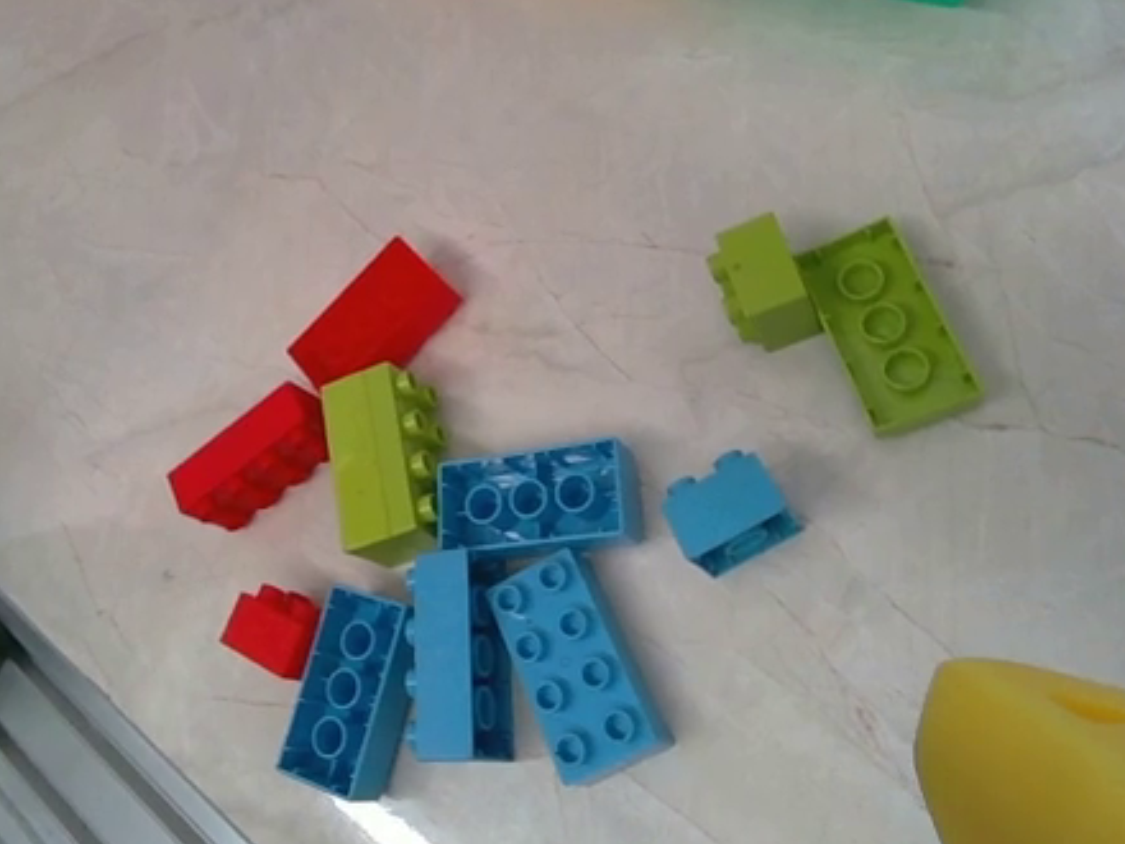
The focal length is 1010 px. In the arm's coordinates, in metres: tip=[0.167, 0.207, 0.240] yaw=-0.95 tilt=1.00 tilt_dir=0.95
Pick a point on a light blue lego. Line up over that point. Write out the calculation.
Light blue lego: at (729, 515)
Going straight down, the gripper lands at: (807, 792)
Error right in the picture ≈ -0.005 m
Error up in the picture ≈ 0.071 m
Picture right, in the arm's axes = (cos(yaw), sin(yaw)) = (cos(-0.95), sin(-0.95)) = (0.582, -0.813)
Picture up, in the arm's axes = (-sin(yaw), cos(yaw)) = (0.813, 0.582)
Move = error right × picture right + error up × picture up = -0.005 × (0.582, -0.813) + 0.071 × (0.813, 0.582) = (0.055, 0.045) m
New position = tip + move = (0.167, 0.207) + (0.055, 0.045) = (0.222, 0.252) m
Distance to move = √(0.055² + 0.045²) = 0.071 m
Lined up before the move (within 0.02 m)? 0.071 ≥ 0.02, so no
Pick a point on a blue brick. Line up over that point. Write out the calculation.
Blue brick: at (576, 668)
Going straight down, the gripper lands at: (807, 792)
Error right in the picture ≈ -0.058 m
Error up in the picture ≈ 0.035 m
Picture right, in the arm's axes = (cos(yaw), sin(yaw)) = (cos(-0.95), sin(-0.95)) = (0.582, -0.813)
Picture up, in the arm's axes = (-sin(yaw), cos(yaw)) = (0.813, 0.582)
Move = error right × picture right + error up × picture up = -0.058 × (0.582, -0.813) + 0.035 × (0.813, 0.582) = (-0.005, 0.068) m
New position = tip + move = (0.167, 0.207) + (-0.005, 0.068) = (0.162, 0.275) m
Distance to move = √((-0.005)² + 0.068²) = 0.068 m
Lined up before the move (within 0.02 m)? 0.068 ≥ 0.02, so no
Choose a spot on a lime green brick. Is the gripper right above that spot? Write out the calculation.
Lime green brick: at (384, 430)
Going straight down, the gripper lands at: (807, 792)
Error right in the picture ≈ -0.118 m
Error up in the picture ≈ 0.117 m
Picture right, in the arm's axes = (cos(yaw), sin(yaw)) = (cos(-0.95), sin(-0.95)) = (0.582, -0.813)
Picture up, in the arm's axes = (-sin(yaw), cos(yaw)) = (0.813, 0.582)
Move = error right × picture right + error up × picture up = -0.118 × (0.582, -0.813) + 0.117 × (0.813, 0.582) = (0.026, 0.164) m
New position = tip + move = (0.167, 0.207) + (0.026, 0.164) = (0.193, 0.371) m
Distance to move = √(0.026² + 0.164²) = 0.166 m
Lined up (within 0.02 m)? 0.166 ≥ 0.02, so no
